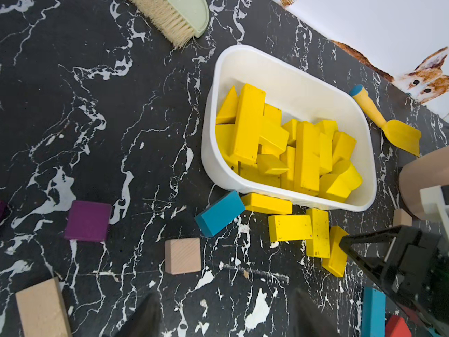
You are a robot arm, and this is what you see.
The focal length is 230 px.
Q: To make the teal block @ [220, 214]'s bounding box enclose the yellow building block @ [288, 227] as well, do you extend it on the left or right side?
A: right
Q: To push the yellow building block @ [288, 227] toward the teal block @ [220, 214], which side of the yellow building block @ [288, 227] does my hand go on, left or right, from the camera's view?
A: right
